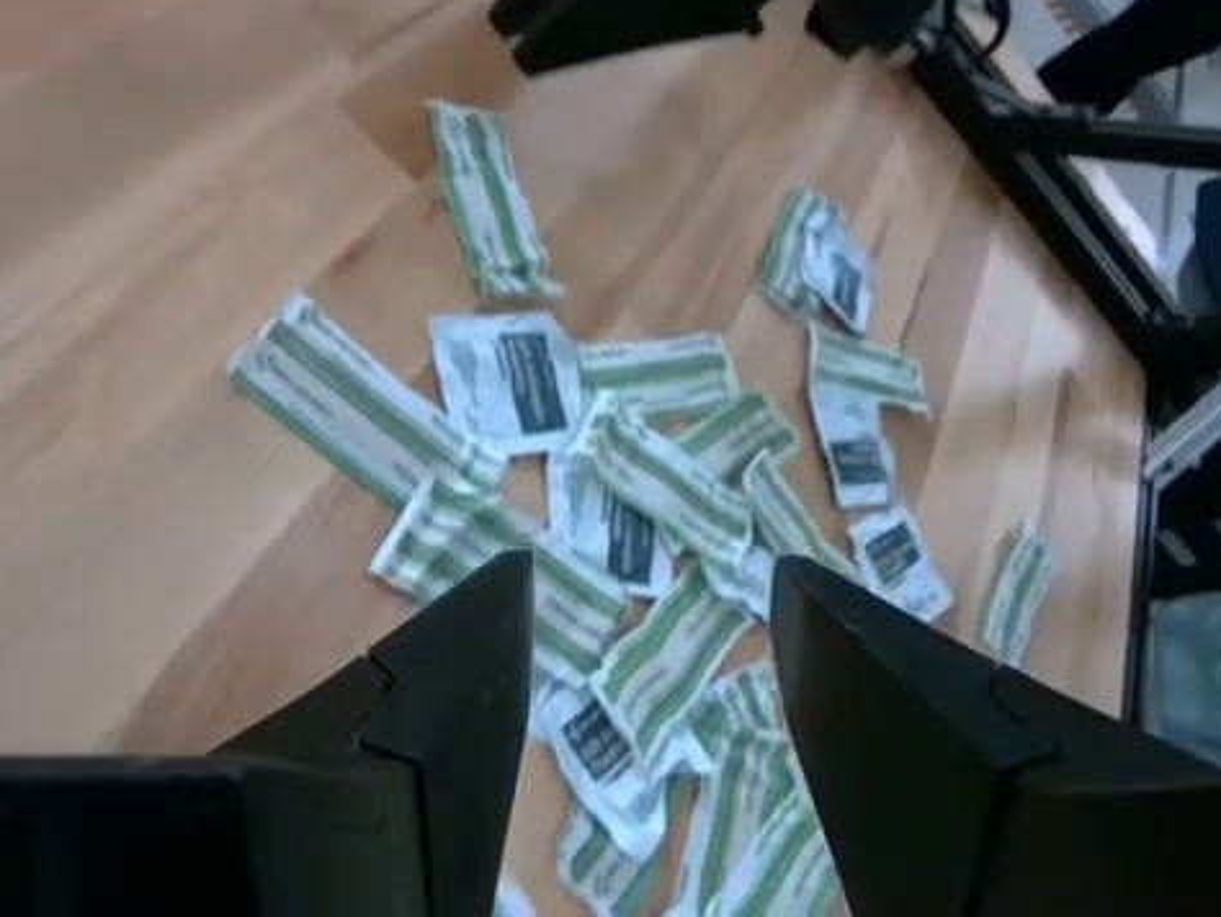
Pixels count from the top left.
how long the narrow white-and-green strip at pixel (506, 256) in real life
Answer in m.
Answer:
0.079 m
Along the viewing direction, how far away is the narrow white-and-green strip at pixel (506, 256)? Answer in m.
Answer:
0.310 m
